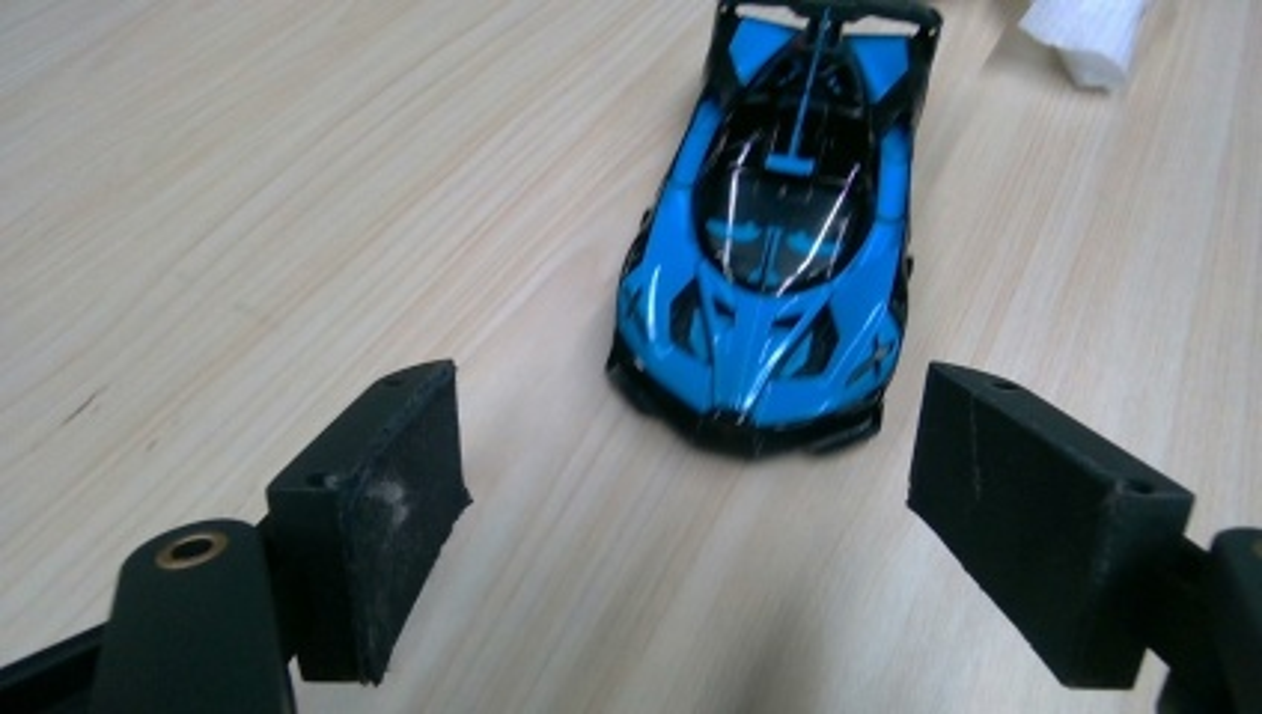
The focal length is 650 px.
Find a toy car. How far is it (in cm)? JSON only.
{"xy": [769, 263], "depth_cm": 15.5}
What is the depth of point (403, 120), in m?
0.232
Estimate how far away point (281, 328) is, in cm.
18.3
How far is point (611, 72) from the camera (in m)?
0.241
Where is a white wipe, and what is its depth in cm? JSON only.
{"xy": [1087, 28], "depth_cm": 21.4}
